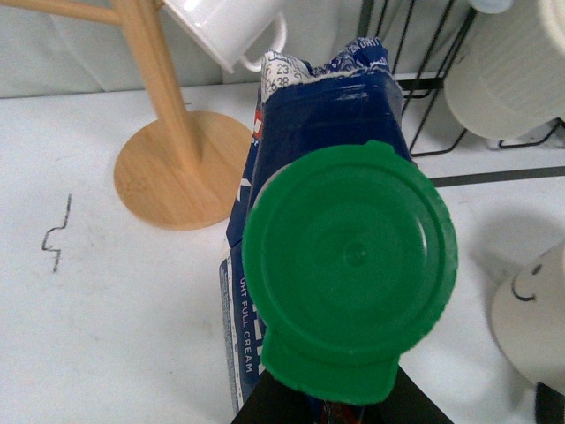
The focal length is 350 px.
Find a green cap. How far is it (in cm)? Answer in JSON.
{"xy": [350, 245], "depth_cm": 5.8}
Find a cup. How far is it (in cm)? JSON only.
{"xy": [224, 26], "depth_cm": 19.4}
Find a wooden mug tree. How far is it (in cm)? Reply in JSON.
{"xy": [177, 171], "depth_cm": 29.5}
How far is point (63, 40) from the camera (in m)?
0.294
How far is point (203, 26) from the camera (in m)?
0.189
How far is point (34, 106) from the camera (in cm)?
35.7
